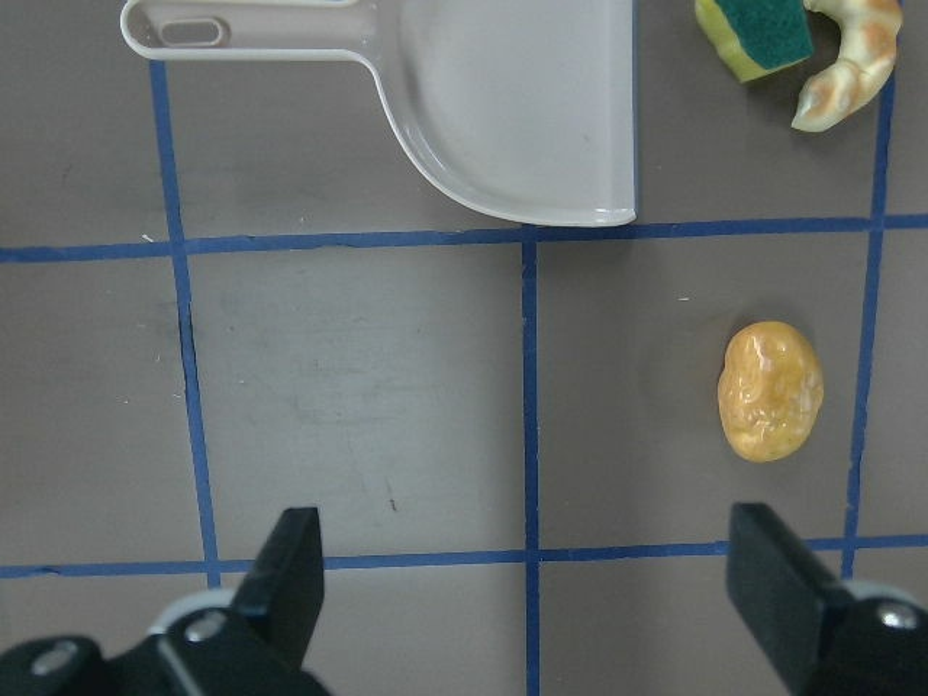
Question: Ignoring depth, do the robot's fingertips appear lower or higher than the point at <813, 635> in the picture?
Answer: higher

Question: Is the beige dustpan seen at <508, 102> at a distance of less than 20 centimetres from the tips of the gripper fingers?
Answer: no

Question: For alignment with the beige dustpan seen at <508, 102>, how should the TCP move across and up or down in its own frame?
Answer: 0.2 centimetres to the right / 13.6 centimetres up

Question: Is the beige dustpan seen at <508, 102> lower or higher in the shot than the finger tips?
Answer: higher

